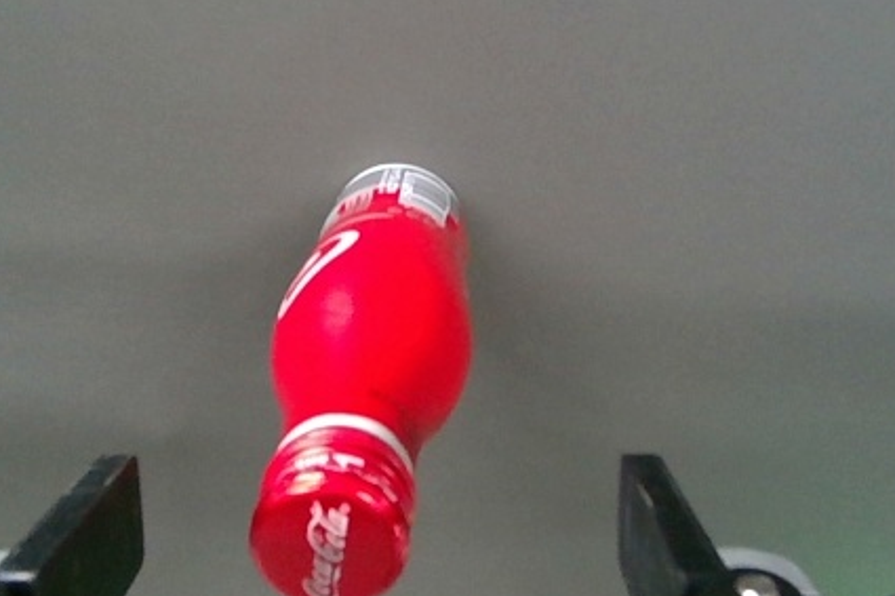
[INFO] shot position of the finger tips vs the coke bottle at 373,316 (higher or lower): lower
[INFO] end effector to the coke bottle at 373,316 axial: 4.7 centimetres
